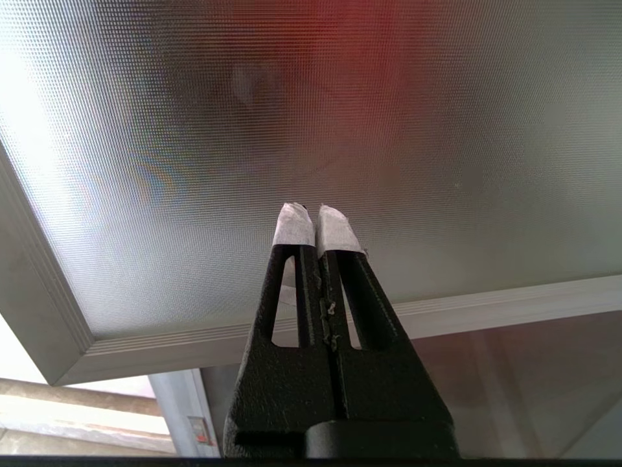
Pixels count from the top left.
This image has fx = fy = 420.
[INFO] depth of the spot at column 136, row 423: 1027 mm
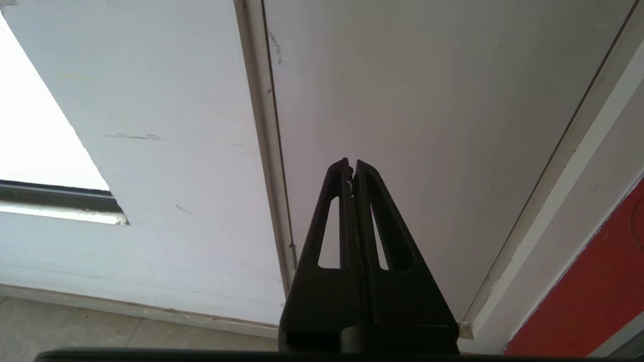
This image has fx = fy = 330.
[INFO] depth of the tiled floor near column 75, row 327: 1217 mm
